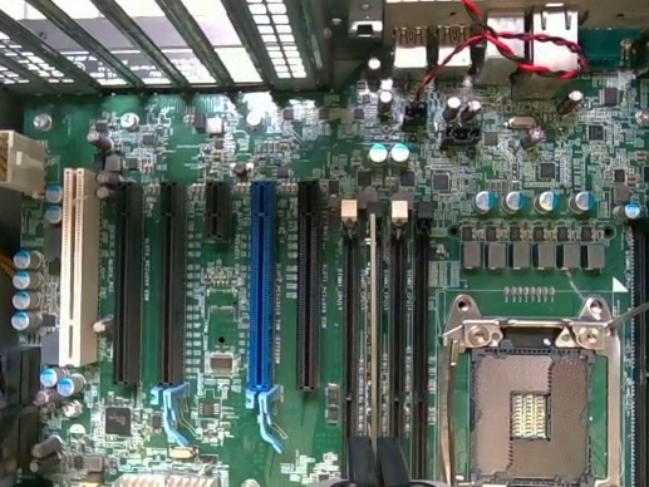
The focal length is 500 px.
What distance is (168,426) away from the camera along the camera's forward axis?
204mm

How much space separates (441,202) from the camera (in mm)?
218

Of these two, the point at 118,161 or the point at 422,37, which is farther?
the point at 118,161

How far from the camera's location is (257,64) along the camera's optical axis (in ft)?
0.664

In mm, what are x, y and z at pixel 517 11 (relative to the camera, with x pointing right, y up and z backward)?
(74, 89, -191)

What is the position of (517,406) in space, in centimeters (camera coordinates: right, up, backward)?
(8.3, -7.0, -20.7)

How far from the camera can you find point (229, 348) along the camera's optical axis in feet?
0.724

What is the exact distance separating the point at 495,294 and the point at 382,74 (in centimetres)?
10.9

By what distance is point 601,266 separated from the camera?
0.667 ft

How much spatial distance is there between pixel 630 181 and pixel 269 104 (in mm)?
163

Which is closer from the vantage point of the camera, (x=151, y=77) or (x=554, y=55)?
(x=554, y=55)

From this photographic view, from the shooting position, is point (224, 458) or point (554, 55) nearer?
point (554, 55)

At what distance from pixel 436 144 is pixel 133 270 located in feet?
0.480

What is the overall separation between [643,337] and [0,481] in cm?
28.9

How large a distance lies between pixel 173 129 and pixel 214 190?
37mm

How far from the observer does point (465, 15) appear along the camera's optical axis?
197 millimetres

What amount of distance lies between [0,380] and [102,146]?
4.26 inches

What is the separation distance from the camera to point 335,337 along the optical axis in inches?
8.54

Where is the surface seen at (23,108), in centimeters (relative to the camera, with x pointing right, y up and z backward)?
(-14.2, 6.4, -23.8)

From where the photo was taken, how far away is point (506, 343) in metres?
0.209

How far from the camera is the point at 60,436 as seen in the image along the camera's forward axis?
0.223 m
